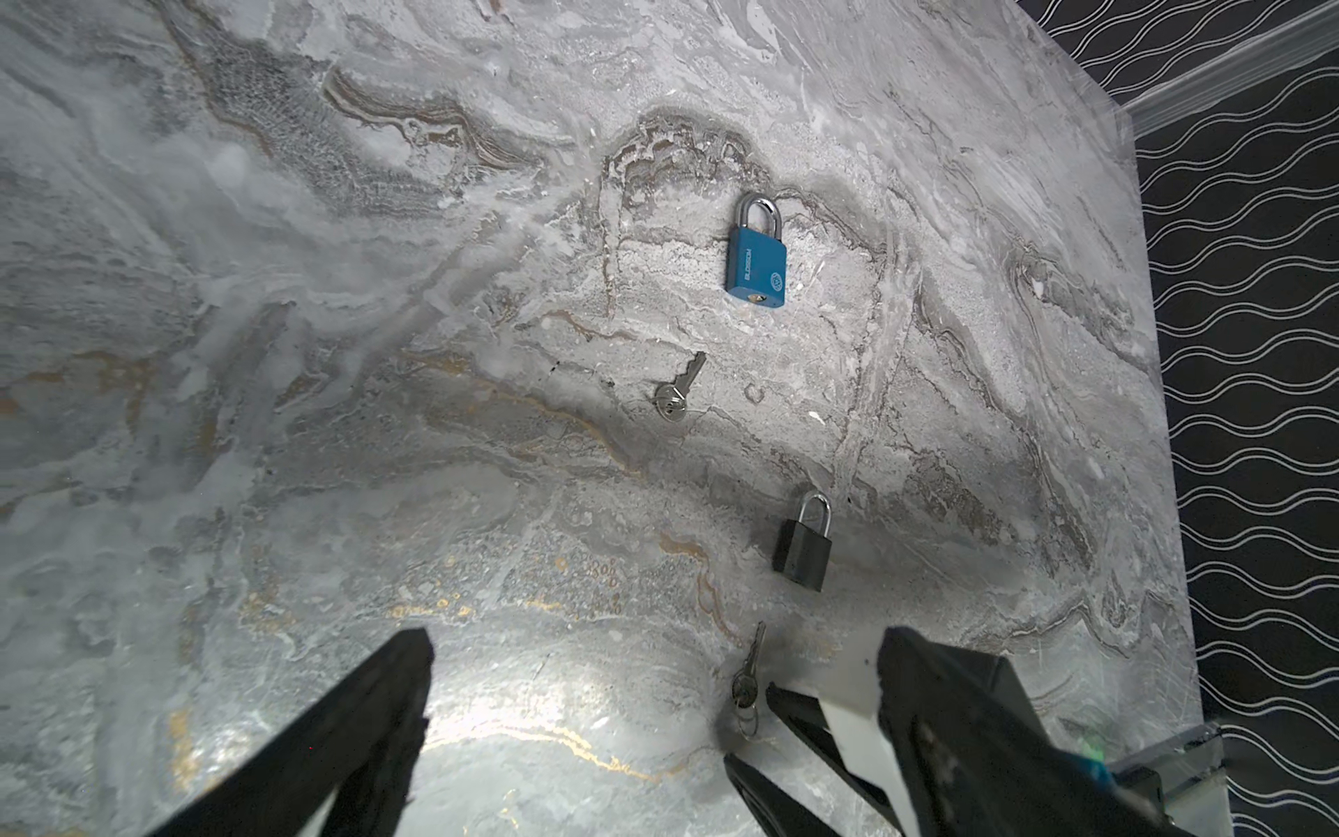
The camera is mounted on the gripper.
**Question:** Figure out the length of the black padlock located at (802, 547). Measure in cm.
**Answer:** 5.3cm.

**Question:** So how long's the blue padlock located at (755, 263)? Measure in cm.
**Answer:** 6.7cm.

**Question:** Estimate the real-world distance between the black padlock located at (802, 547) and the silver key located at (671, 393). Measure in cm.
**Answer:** 11.1cm.

